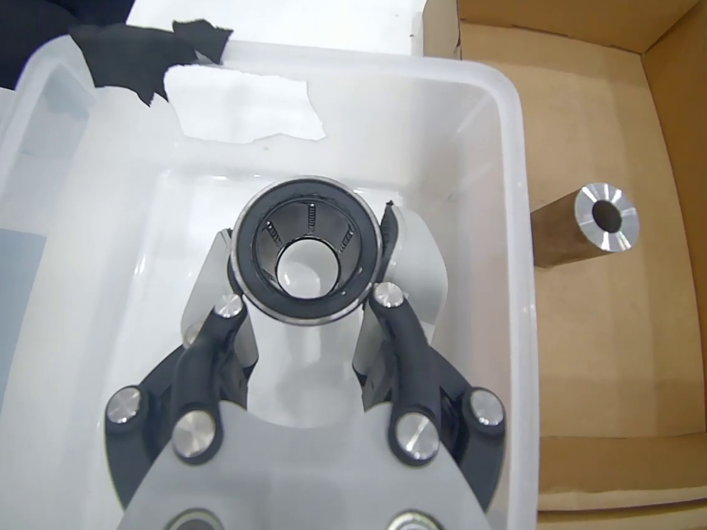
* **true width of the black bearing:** 2.0 inches
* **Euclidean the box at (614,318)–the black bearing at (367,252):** 7.7 inches
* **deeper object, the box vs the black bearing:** the box
